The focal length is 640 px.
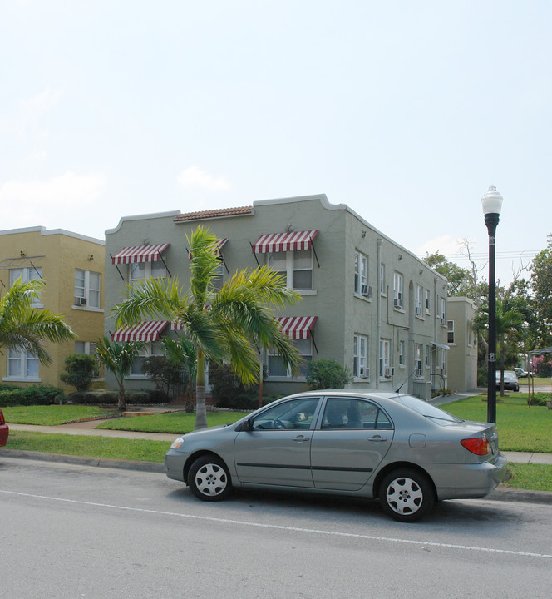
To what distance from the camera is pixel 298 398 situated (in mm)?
8227

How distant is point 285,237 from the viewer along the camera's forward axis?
21.5 m

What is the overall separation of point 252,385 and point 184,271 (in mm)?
5459

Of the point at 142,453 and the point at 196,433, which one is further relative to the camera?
the point at 142,453

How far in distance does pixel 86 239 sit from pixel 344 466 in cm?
2237

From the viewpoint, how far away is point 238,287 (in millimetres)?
12148

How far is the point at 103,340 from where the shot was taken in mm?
22641

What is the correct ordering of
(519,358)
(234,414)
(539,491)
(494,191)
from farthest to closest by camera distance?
(519,358) → (234,414) → (494,191) → (539,491)

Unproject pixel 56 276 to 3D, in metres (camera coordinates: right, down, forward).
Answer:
(-8.89, -0.93, 26.03)

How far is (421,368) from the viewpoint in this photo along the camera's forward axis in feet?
102

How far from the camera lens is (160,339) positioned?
2330 centimetres

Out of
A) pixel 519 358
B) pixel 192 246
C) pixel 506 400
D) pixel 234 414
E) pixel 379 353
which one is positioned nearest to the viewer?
pixel 192 246

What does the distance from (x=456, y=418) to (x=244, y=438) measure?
2.78m

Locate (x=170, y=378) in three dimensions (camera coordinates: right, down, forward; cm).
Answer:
(-371, 275, 2245)

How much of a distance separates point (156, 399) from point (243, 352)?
11212mm

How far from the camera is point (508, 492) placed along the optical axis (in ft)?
28.6

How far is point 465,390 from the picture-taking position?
40375mm

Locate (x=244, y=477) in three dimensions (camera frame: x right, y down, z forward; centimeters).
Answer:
(-40, 228, 821)

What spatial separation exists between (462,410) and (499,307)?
9.57 m

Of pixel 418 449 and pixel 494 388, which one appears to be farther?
pixel 494 388

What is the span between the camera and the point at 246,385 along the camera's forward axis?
20797 millimetres

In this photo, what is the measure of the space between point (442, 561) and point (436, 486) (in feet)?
4.61

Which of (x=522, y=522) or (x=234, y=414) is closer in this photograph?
(x=522, y=522)
